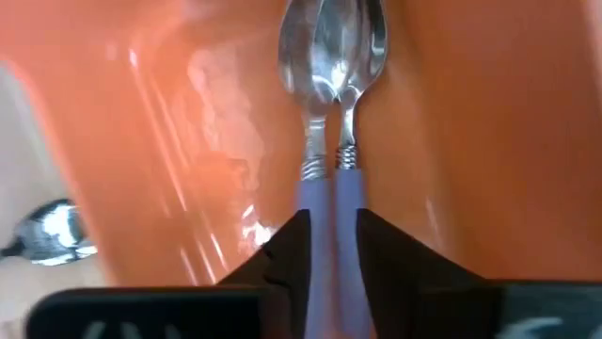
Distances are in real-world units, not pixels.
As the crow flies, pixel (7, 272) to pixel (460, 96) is 21 cm.
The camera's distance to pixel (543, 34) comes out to 7 cm.
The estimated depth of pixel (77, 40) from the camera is 10 cm.
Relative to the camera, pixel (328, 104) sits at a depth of 12 cm.
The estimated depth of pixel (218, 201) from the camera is 14 cm.
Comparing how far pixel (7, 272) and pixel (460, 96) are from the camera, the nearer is pixel (460, 96).
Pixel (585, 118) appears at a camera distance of 7 cm.
